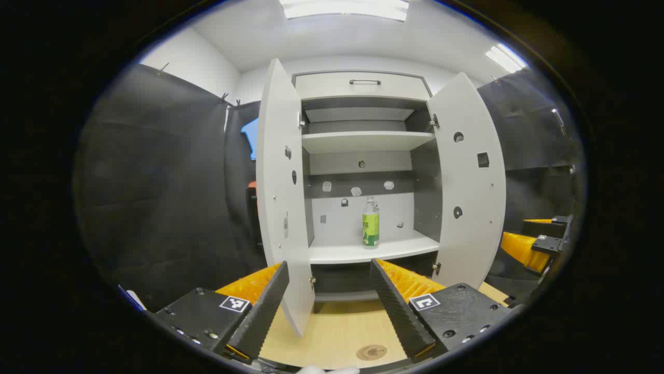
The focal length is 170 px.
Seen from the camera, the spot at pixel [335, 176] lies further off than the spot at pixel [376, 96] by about 11in.
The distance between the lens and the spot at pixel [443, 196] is 18in.
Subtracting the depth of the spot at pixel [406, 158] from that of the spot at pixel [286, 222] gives -16in.
